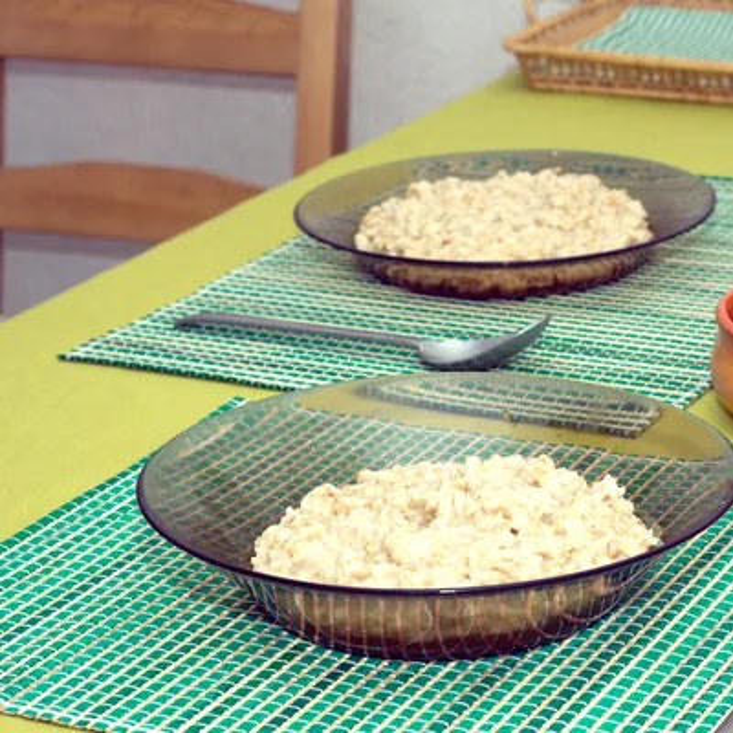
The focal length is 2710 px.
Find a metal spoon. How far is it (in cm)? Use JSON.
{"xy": [426, 349], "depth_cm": 122.8}
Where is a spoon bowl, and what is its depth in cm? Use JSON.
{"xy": [481, 349], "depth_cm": 121.9}
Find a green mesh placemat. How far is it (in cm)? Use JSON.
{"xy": [578, 339], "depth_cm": 126.3}
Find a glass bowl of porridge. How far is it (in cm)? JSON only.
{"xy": [440, 504], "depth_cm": 99.7}
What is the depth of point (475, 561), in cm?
96.2
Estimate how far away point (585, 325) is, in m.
1.28
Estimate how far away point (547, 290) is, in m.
1.33
